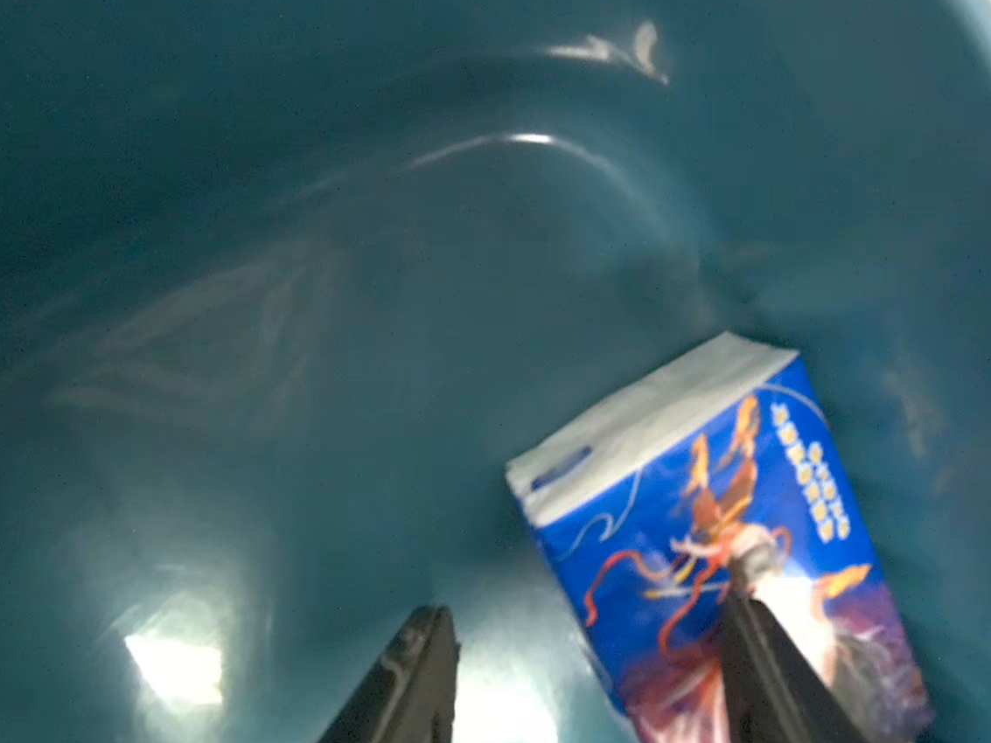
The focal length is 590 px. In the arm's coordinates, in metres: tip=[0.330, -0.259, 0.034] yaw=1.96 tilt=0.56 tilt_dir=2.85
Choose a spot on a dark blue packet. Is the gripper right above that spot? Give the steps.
Dark blue packet: pixel (658, 491)
Where the gripper would land: (573, 625)
Error right in the picture ≈ 0.011 m
Error up in the picture ≈ 0.022 m
Picture right, in the arm's axes = (cos(yaw), sin(yaw)) = (cos(1.96), sin(1.96)) = (-0.379, 0.925)
Picture up, in the arm's axes = (-sin(yaw), cos(yaw)) = (-0.925, -0.379)
Move = error right · picture right + error up · picture up = 0.011 · (-0.379, 0.925) + 0.022 · (-0.925, -0.379) = (-0.025, 0.002) m
Target = tip + move = (0.330, -0.259) + (-0.025, 0.002) = (0.305, -0.257) m
Length of the move = √((-0.025)² + 0.002²) = 0.025 m
Lined up (within 0.02 m)? 0.025 ≥ 0.02, so no
